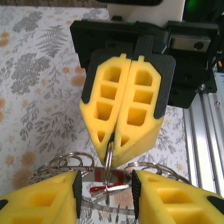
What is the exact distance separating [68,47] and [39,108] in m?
0.222

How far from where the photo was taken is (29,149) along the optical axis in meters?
0.370

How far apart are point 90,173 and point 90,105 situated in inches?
1.72

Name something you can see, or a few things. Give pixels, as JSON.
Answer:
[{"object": "red key", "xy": [98, 189]}, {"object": "keyring", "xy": [67, 163]}]

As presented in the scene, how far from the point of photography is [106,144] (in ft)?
0.337

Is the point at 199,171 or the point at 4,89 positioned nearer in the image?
the point at 199,171

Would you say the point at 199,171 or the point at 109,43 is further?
the point at 199,171

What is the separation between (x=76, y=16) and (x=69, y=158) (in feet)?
1.650

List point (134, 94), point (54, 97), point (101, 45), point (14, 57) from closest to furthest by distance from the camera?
point (134, 94), point (101, 45), point (54, 97), point (14, 57)

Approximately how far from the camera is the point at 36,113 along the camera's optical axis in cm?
41.5

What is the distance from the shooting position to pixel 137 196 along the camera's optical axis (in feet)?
0.271

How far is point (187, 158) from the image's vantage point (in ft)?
1.176

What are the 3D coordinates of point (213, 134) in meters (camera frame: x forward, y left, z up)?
(0.386, -0.211, -0.046)

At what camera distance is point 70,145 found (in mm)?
374

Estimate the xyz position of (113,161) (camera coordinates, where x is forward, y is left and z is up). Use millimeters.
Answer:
(103, -1, -28)

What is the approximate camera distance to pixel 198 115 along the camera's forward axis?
410 millimetres

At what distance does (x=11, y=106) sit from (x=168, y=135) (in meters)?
0.369

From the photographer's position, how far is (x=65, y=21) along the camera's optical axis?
609 mm
